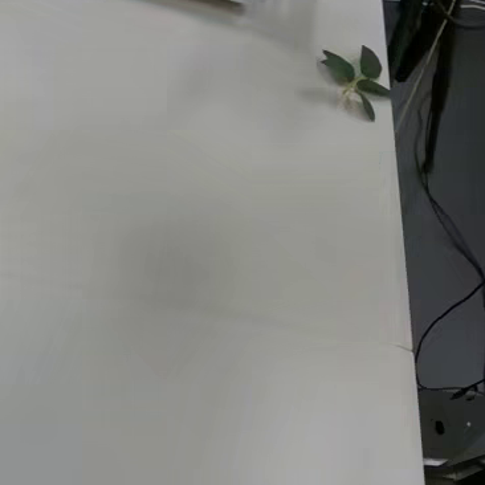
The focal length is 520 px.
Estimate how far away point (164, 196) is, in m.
0.470
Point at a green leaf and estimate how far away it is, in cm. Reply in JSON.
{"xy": [338, 68], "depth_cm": 65.7}
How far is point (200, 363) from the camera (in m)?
0.391
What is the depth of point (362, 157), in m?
0.583
